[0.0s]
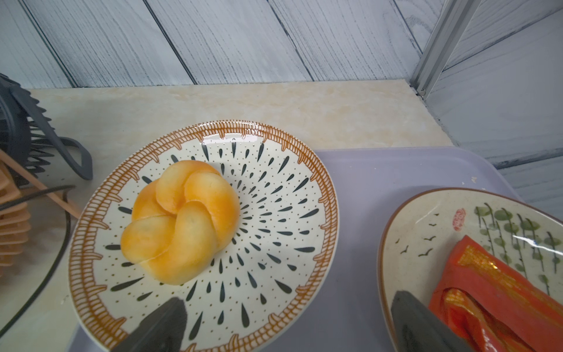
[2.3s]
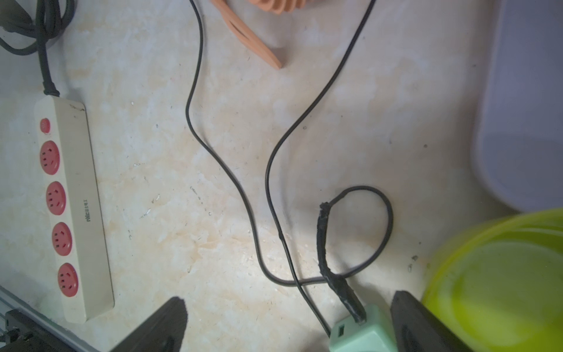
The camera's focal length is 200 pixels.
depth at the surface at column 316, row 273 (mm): 156
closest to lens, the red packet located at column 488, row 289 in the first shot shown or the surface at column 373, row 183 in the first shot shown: red packet located at column 488, row 289 in the first shot shown
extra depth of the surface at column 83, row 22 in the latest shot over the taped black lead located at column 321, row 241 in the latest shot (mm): 104
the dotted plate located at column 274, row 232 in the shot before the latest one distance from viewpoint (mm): 172
